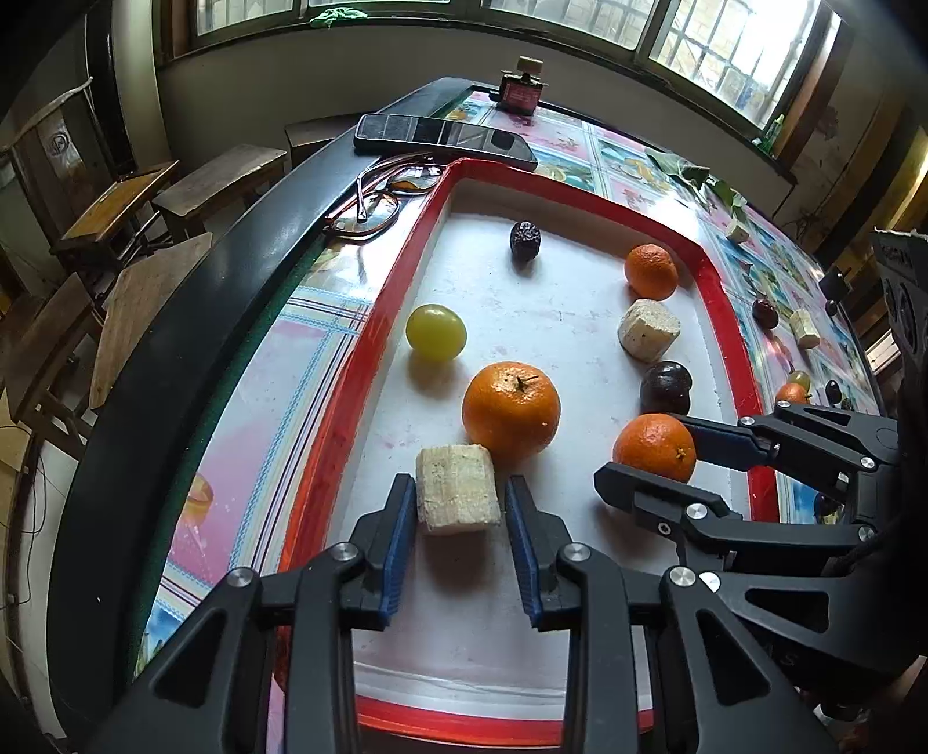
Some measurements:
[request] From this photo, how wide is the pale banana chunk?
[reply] approx. 0.025 m
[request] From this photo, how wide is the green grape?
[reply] approx. 0.026 m
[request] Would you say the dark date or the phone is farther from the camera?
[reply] the phone
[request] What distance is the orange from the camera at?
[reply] approx. 0.116 m
